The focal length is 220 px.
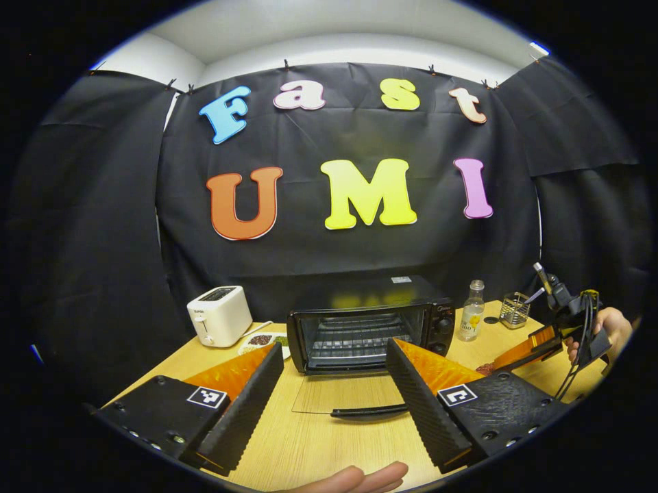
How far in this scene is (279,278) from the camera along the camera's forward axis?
769mm

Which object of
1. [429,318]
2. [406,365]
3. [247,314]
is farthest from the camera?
[247,314]

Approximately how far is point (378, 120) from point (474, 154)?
1.439 feet

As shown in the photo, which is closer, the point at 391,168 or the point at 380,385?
the point at 380,385

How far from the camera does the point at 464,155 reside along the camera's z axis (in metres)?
0.71

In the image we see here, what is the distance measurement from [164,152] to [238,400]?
107.9 cm

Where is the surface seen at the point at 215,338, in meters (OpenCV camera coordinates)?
(-0.319, 0.289, 0.503)

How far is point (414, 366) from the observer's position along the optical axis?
3.78 inches

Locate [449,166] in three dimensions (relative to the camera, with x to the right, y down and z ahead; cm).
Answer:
(48.4, -37.3, 73.3)

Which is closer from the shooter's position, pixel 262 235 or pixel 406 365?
pixel 406 365

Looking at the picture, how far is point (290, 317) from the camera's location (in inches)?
15.09

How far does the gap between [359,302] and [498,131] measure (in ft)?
3.60

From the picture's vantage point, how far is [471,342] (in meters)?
0.44

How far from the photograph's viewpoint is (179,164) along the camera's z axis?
27.88 inches

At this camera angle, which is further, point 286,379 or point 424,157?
point 424,157

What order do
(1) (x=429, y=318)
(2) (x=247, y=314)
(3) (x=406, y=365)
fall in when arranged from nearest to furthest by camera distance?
(3) (x=406, y=365), (1) (x=429, y=318), (2) (x=247, y=314)

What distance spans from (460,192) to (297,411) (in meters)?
0.93

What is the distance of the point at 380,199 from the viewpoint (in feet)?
2.49

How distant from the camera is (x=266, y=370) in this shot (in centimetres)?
10.4

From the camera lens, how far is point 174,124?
69.0cm

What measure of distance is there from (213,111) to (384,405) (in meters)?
1.32

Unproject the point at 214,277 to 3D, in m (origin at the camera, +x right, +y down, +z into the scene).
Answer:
(-0.452, 0.136, 0.771)

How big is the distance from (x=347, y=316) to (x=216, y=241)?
2.085ft
